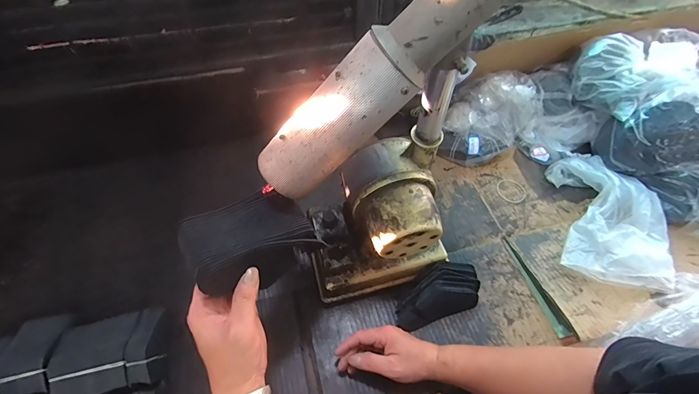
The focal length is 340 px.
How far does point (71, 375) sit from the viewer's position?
435mm

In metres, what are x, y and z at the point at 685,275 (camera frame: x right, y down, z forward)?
(0.529, 0.124, 0.536)

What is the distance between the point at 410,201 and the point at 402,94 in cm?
18.4

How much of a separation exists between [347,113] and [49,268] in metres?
0.619

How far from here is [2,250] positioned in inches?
23.23

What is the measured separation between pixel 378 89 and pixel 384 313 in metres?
0.395

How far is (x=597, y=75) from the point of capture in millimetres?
662

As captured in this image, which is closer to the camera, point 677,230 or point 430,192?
point 430,192

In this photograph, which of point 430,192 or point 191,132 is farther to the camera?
point 191,132

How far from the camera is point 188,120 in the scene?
2.296ft

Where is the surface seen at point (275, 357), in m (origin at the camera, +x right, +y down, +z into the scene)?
(-0.111, 0.239, 0.508)

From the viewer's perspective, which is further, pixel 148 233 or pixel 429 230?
pixel 148 233

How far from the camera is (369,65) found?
266 millimetres

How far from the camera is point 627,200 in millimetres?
611

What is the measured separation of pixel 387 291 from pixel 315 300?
119mm

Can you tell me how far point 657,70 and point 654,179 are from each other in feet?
0.697

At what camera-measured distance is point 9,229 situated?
0.612 meters

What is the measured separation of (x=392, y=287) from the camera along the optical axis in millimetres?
555

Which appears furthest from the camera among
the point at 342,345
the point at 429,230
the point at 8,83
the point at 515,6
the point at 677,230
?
the point at 515,6

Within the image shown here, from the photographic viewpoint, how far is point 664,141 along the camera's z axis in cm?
59.4

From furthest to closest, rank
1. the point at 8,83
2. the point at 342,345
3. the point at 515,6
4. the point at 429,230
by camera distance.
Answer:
the point at 515,6, the point at 8,83, the point at 342,345, the point at 429,230

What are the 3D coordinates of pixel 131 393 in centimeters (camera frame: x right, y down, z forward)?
(-28.4, 25.5, 44.3)

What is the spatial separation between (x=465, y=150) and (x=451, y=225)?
0.157m
